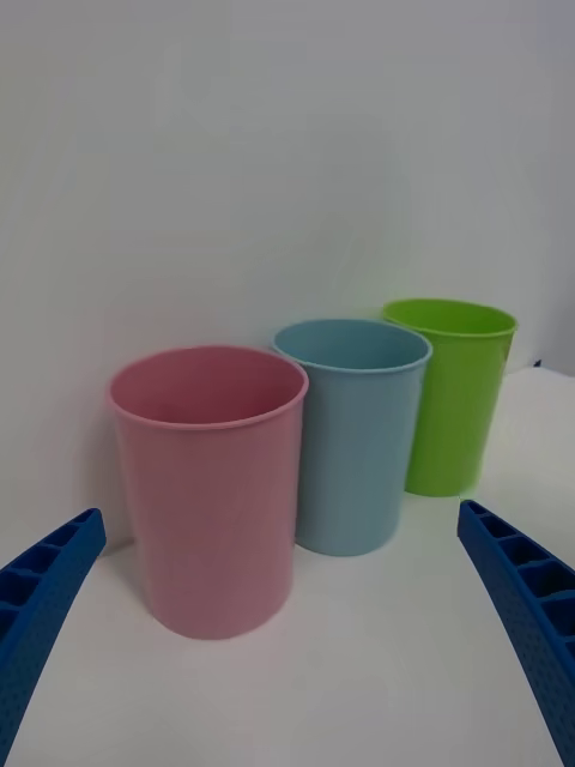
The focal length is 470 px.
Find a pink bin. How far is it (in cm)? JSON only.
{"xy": [210, 490], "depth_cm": 34.8}
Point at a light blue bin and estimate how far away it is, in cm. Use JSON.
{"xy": [352, 438], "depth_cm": 44.7}
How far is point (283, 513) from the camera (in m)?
0.406
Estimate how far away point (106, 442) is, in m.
0.467
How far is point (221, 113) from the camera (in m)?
0.427
